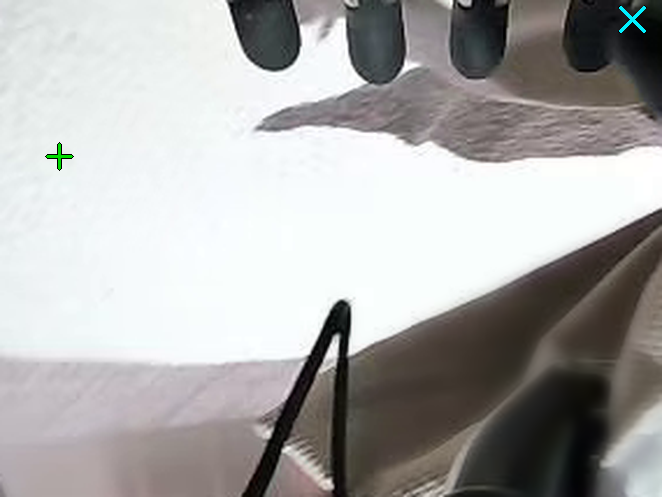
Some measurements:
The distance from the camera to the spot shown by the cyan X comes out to 7 cm.
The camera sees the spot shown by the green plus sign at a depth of 31 cm.
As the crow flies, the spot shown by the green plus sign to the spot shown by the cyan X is 27 cm.
